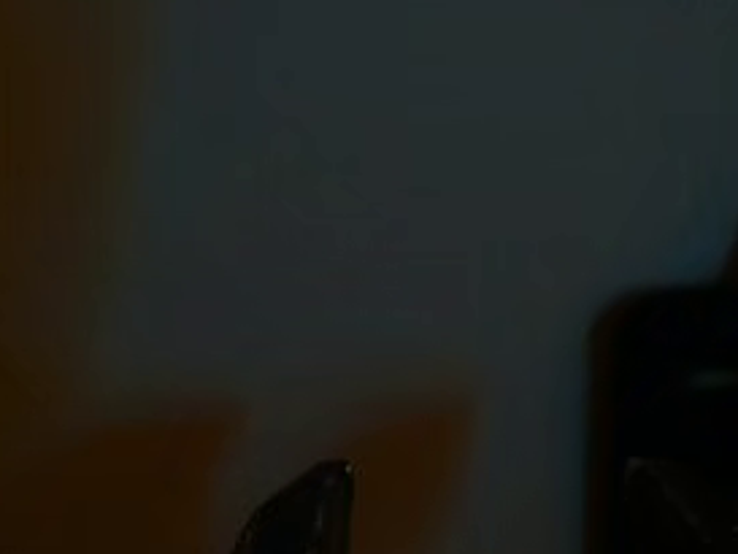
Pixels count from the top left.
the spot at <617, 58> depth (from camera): 4.8 inches
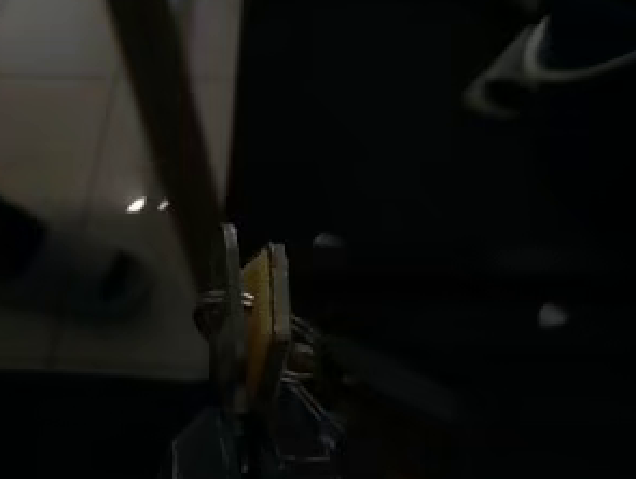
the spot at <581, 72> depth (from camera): 39.9 inches
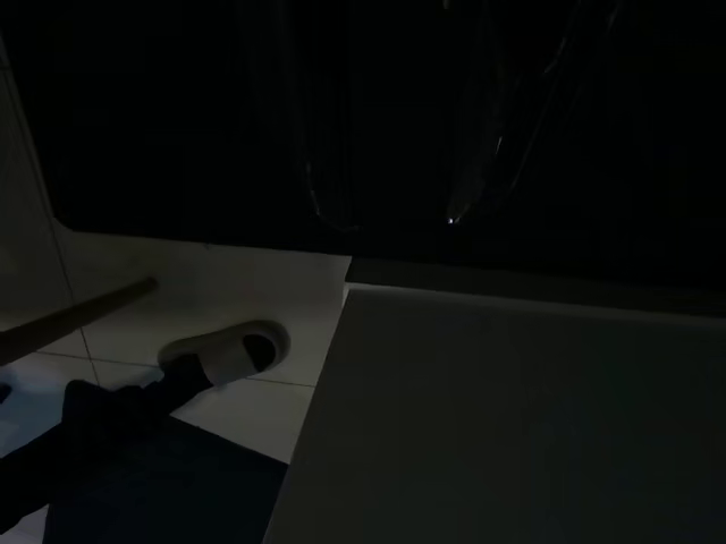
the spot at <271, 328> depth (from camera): 30.1 inches
